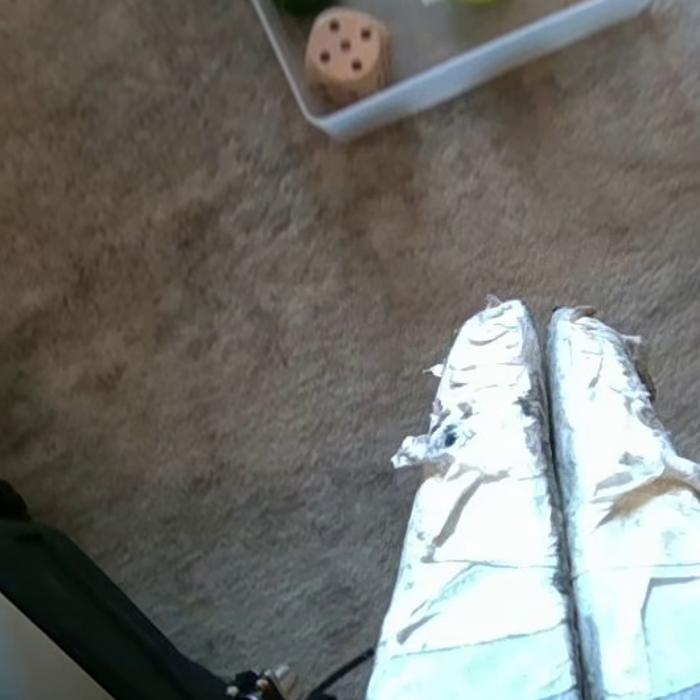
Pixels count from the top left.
**Question:** How wide is the tan die seen at (346, 53), for grasping purposes? Round it. Reply in plain English.
**Answer:** About 2 inches across.

**Question:** What's the depth to the tan die seen at (346, 53)? Round it. Reply in plain English.
**Answer:** Around 22 inches.

**Question:** i need the depth for the box seen at (544, 28)
Round it. Reply in plain English.
**Answer:** Its depth is about 22 inches.

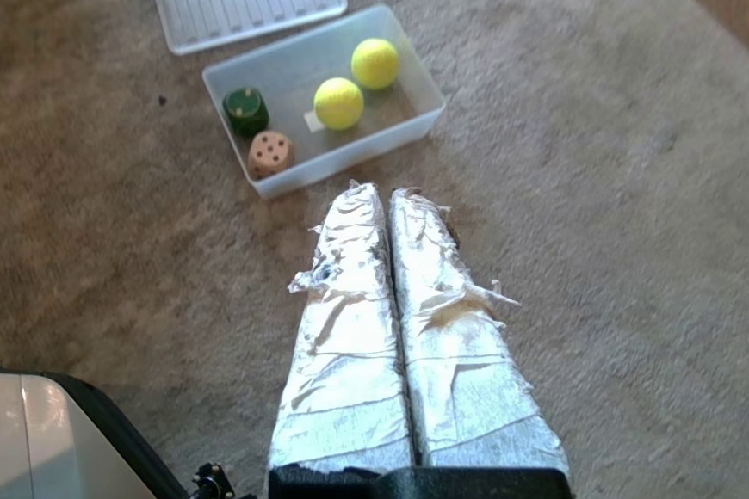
**Question:** What's the depth to the dark green die seen at (246, 111)? Round it. Reply in plain English.
**Answer:** Around 28 inches.

**Question:** i need the depth for the tan die seen at (269, 153)
Round it. Reply in plain English.
**Answer:** Its depth is about 27 inches.

